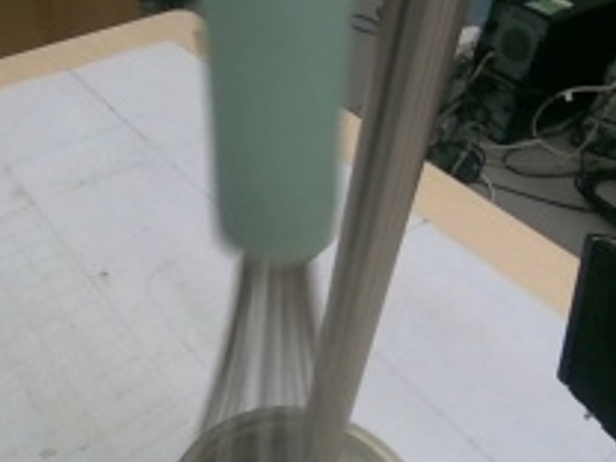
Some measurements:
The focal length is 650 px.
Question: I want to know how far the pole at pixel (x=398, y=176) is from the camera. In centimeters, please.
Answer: About 18.2 centimeters.

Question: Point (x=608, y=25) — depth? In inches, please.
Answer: About 69.7 inches.

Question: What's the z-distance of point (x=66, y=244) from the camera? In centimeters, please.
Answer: About 47.8 centimeters.

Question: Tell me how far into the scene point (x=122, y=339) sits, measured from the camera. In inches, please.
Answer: About 16.5 inches.

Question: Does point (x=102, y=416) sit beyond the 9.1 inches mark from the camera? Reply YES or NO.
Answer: YES.

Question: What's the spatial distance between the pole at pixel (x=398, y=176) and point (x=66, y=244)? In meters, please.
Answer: About 0.364 meters.

